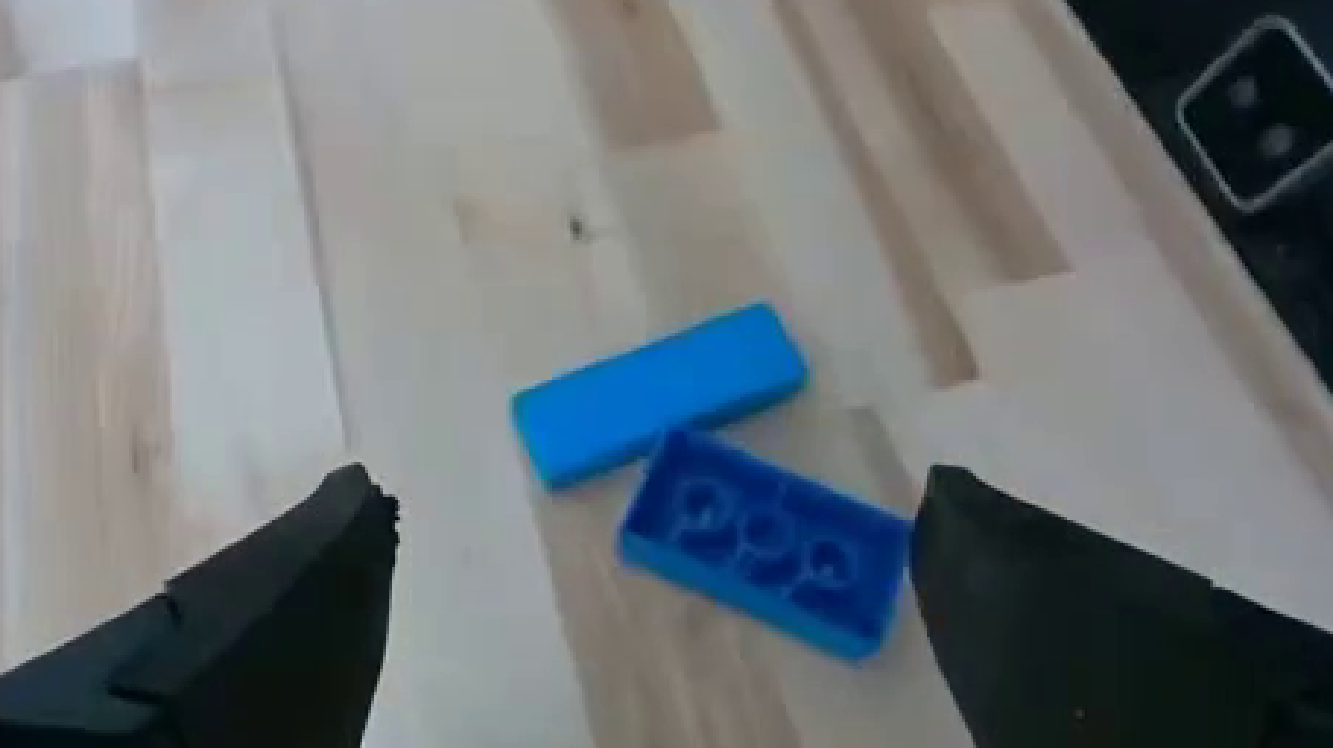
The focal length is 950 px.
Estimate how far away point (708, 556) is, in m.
0.226
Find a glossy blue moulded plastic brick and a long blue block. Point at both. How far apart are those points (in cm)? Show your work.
Glossy blue moulded plastic brick: at (738, 530), depth ~ 22.5 cm
Long blue block: at (723, 369), depth ~ 24.9 cm
Offset in the image plane ~ 3.8 cm
Depth offset = 24.9 - 22.5 = 2.4 cm
Total distance = sqrt(offset in the image plane**2 + depth offset**2) = sqrt(3.8**2 + 2.4**2) = 4.5 cm
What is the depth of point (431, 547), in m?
0.240
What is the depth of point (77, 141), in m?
0.290
